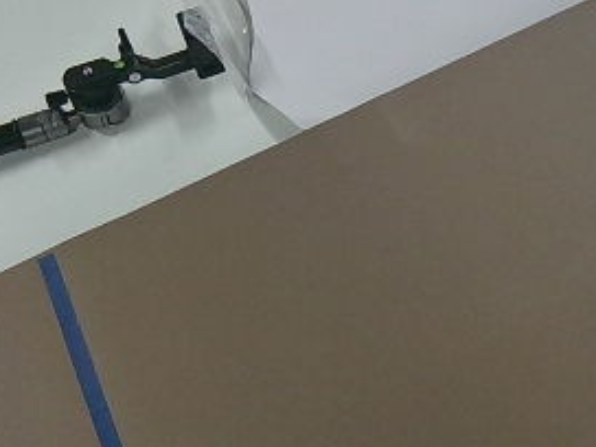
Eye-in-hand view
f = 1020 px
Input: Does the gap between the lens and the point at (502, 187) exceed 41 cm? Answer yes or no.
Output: Yes
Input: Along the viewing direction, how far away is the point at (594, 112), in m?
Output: Roughly 0.564 m
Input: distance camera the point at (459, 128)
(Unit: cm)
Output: Roughly 57.4 cm
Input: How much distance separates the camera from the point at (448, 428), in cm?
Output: Roughly 49.1 cm
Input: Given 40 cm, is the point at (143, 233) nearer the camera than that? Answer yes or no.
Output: No
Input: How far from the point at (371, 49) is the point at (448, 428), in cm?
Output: Roughly 33.1 cm
